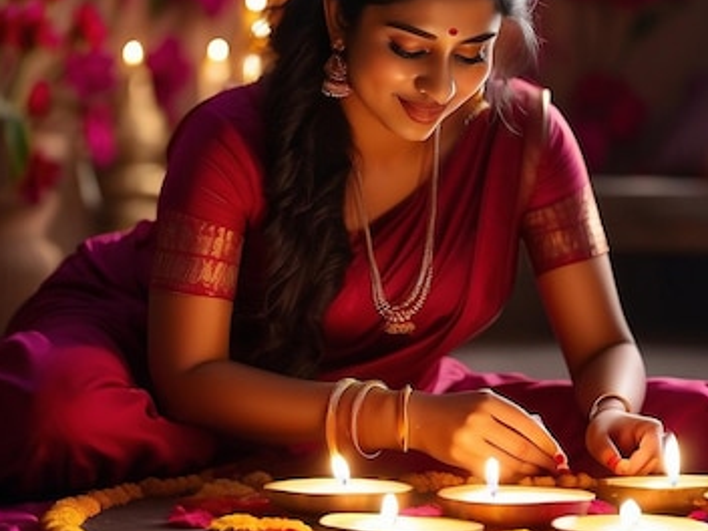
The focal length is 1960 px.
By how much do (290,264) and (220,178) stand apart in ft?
0.54

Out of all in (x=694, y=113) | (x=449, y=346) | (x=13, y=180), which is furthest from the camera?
(x=694, y=113)

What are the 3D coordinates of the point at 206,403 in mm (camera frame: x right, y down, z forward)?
(-196, 183, 2606)

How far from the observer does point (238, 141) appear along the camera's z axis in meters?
2.68

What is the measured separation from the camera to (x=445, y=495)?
2.39 metres

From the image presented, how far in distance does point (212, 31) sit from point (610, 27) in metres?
1.40

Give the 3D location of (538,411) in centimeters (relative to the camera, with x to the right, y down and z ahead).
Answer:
(27, 22, 289)

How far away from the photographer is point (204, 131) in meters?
2.69

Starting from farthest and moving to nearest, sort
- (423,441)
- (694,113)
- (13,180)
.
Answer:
(694,113) → (13,180) → (423,441)

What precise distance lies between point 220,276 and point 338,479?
0.33m

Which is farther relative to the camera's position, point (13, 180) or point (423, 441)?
point (13, 180)

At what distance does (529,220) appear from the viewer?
2.85 metres

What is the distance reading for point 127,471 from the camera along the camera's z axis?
2739mm

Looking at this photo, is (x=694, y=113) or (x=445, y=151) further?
(x=694, y=113)

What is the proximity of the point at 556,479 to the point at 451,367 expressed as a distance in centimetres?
42

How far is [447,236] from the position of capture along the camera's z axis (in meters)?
2.84

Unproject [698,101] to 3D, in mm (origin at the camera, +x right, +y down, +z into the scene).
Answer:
(1125, -534, 6338)

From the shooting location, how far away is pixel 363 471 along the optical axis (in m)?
2.81

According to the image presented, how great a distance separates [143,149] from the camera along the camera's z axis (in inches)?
220

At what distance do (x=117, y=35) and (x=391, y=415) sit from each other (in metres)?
3.63

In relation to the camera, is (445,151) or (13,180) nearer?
(445,151)

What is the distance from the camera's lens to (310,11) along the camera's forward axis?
2693 millimetres

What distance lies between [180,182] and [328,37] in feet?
0.95
